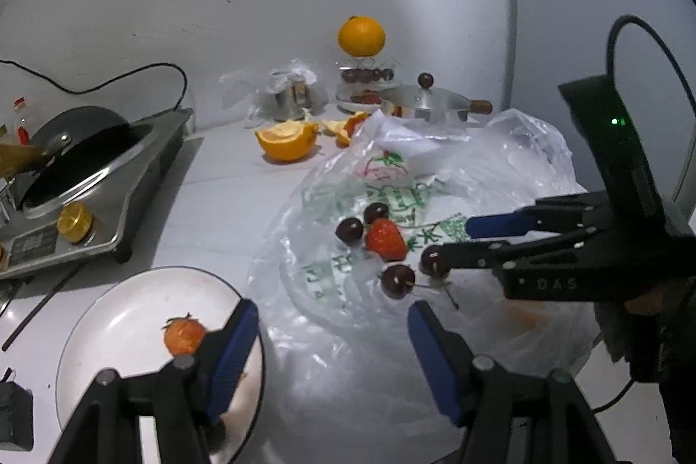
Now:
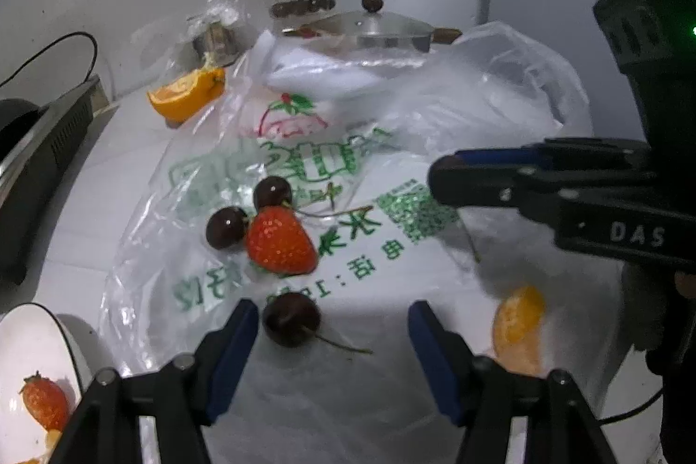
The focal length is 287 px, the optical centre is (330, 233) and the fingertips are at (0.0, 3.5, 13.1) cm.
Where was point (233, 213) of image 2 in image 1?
[356, 221]
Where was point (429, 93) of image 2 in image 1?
[470, 156]
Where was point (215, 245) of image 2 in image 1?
[342, 239]
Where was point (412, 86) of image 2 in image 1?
[459, 152]
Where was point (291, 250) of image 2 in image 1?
[395, 244]
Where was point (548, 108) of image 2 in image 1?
[547, 164]
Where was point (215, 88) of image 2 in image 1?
[313, 137]
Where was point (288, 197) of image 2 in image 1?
[387, 216]
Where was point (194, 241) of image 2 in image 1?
[323, 238]
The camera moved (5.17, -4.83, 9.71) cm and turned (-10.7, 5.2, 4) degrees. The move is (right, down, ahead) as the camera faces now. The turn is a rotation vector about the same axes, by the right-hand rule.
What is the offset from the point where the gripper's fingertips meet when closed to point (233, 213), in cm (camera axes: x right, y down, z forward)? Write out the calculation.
Match in image 1: (356, 221)
Lens distortion: small
With the camera's turn undone = (356, 221) rotated by (10.7, -5.2, -4) degrees = (327, 165)
Parallax in x = 327 - 233 = 94 px
Pixels from centre = 327 - 330 = -3 px
Depth = (focal length * move right - pixels from centre * move ahead) / parallax = (287 * 5.17 - (-3) * 9.71) / 94 = (1483.79 - (-29.13)) / 94 = 1512.92 / 94 = 16.1 cm
Right of the camera ≈ -5.7 cm
Down from the camera ≈ -1.2 cm
From the fingertips = (right, down, depth) - fingertips = (-5.7, -1.2, 16.1) - (0.0, 3.5, 13.1) = (-5.7, -4.7, 3.0) cm
Between the fingers? no
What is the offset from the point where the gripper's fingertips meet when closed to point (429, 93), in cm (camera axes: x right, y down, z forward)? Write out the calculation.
Match in image 1: (470, 156)
Lens distortion: too large to triangulate
Depth ≈ 17.8 cm
Right of the camera ≈ 7.0 cm
Down from the camera ≈ -9.9 cm
From the fingertips = (right, down, depth) - fingertips = (7.0, -9.9, 17.8) - (0.0, 3.5, 13.1) = (7.0, -13.4, 4.7) cm
Between the fingers? no
